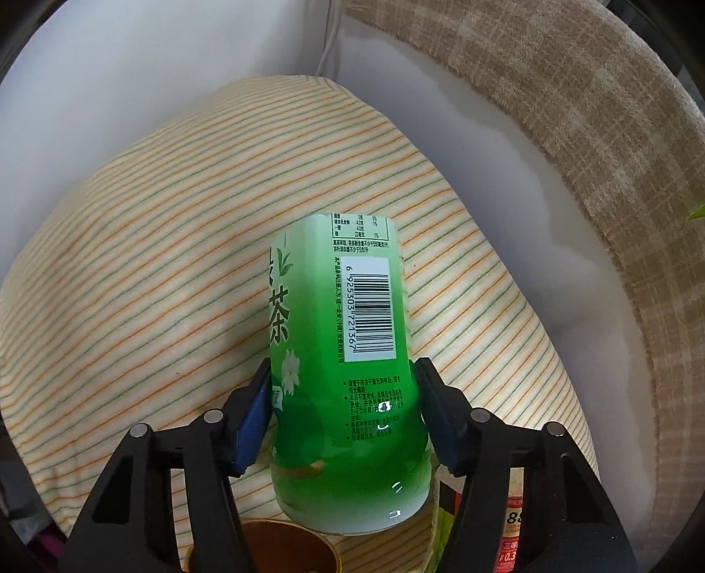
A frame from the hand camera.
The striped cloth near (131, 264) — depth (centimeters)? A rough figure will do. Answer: 14 centimeters.
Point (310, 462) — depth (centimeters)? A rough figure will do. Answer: 7 centimeters.
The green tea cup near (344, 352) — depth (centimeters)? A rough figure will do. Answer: 9 centimeters.
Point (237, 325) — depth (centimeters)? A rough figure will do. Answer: 14 centimeters.
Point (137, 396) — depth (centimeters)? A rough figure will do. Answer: 12 centimeters.
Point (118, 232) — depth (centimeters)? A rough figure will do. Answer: 14 centimeters.
